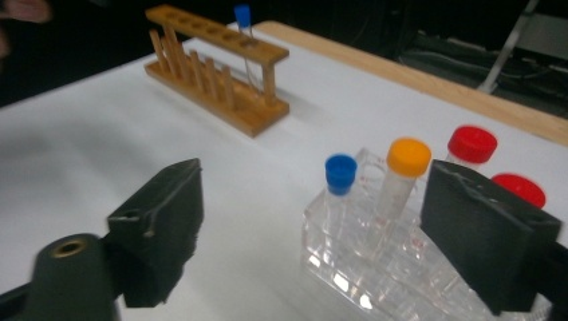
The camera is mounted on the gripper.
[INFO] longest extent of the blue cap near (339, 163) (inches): 0.8
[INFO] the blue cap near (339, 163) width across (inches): 0.6
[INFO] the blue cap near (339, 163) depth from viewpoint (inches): 6.0
